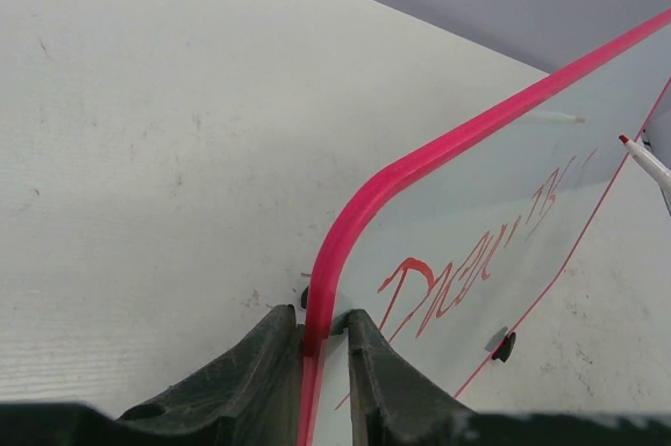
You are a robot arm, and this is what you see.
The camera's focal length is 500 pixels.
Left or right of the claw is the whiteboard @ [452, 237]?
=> right
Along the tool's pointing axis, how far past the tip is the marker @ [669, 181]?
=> approximately 13.5 cm
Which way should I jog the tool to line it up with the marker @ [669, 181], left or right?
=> right
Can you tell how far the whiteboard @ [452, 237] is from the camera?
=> approximately 18.7 cm
